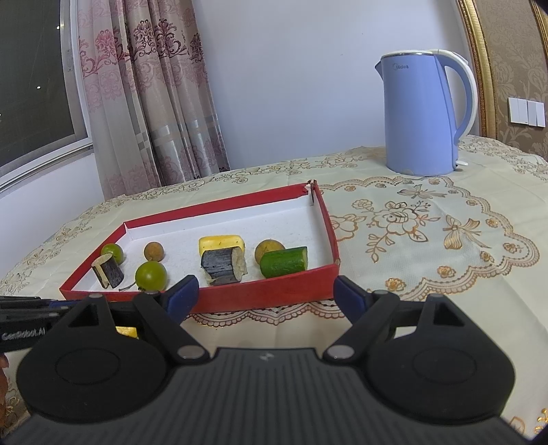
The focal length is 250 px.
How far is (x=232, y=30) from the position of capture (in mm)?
1041

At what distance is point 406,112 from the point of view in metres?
0.38

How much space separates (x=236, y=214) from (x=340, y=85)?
2.865 feet

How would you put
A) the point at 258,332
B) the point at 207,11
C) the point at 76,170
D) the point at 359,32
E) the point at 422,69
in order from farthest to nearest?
the point at 207,11, the point at 76,170, the point at 359,32, the point at 422,69, the point at 258,332

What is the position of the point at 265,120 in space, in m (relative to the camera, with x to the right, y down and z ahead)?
(0.003, -0.476, 1.195)

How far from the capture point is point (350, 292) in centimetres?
10.6

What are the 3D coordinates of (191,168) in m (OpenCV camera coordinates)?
(-0.324, -0.212, 1.072)

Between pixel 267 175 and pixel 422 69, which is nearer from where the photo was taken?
pixel 422 69

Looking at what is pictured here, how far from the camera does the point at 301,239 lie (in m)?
0.28

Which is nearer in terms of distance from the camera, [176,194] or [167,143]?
[176,194]

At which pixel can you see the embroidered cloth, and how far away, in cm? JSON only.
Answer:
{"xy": [427, 240], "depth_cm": 23.0}

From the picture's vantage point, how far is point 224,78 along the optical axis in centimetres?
119.7

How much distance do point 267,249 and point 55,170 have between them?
3.394 feet

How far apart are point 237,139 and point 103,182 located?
2.373 ft

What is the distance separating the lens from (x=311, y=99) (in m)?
1.03

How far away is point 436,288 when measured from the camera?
0.17 metres

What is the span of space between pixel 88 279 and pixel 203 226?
0.19m

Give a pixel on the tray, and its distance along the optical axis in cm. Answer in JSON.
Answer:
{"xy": [274, 294], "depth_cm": 19.3}

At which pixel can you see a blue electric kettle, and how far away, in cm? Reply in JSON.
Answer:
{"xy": [422, 113], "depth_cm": 35.5}

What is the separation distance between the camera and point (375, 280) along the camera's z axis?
0.20m
